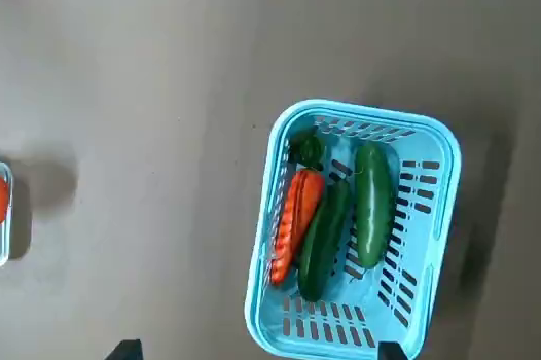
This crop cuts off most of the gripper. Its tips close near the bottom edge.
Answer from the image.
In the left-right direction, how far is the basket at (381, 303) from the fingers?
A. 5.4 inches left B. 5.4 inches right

B.

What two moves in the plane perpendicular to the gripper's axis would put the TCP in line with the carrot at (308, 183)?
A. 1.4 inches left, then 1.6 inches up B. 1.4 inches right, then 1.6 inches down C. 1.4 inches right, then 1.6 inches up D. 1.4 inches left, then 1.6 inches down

C.

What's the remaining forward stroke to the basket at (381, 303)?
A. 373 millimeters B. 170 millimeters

A.

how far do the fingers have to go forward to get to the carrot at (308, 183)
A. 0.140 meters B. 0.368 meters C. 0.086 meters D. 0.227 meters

B.

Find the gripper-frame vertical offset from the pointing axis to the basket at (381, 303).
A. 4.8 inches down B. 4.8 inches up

A.

